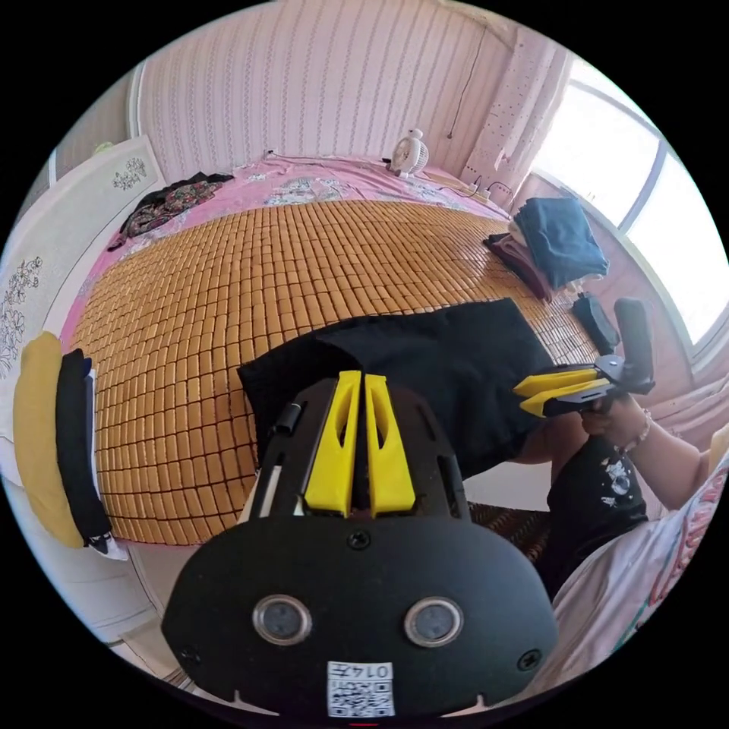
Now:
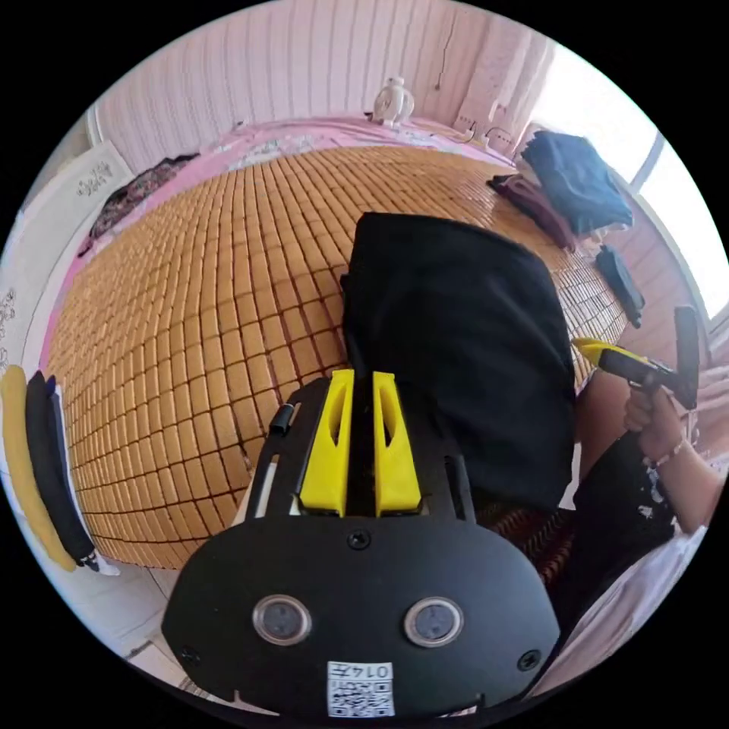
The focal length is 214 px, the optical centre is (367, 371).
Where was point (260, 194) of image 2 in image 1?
[303, 238]
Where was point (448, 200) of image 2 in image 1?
[449, 261]
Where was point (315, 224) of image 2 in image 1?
[351, 277]
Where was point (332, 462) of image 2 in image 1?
moved
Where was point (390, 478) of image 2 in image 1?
moved
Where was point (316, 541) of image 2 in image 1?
on the gripper
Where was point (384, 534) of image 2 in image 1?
on the gripper
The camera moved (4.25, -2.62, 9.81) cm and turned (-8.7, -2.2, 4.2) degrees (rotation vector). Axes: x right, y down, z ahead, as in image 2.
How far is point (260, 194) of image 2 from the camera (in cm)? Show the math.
Same point in image 1: (303, 238)
Lens distortion: too large to triangulate
Estimated depth ~ 28.5 cm
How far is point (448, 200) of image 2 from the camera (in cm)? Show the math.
Same point in image 1: (449, 261)
Lens distortion: too large to triangulate
Estimated depth ~ 32.2 cm
